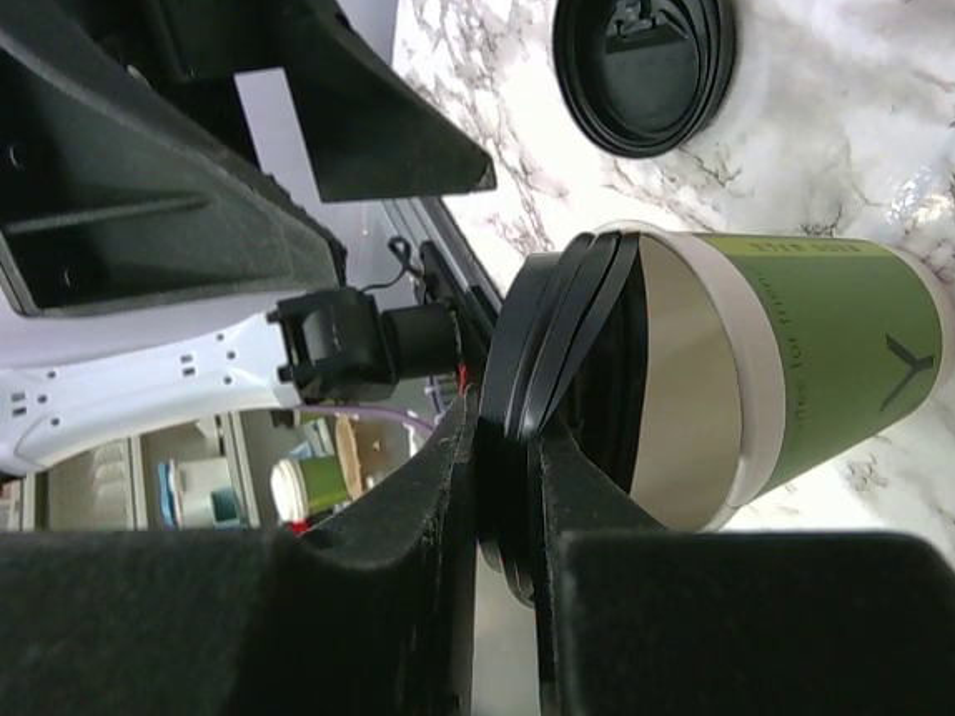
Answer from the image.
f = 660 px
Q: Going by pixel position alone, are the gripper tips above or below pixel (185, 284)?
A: The gripper tips appear below pixel (185, 284) in the camera image.
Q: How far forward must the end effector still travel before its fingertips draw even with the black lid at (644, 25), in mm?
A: Roughly 200 millimeters ahead of the tips.
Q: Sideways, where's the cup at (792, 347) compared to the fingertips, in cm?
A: Around 6.7 centimeters to the right.
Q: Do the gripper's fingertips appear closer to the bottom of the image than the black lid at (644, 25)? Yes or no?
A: Yes.
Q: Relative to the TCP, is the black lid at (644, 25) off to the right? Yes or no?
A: yes
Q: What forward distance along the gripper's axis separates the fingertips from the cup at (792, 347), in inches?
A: 0.5 inches.
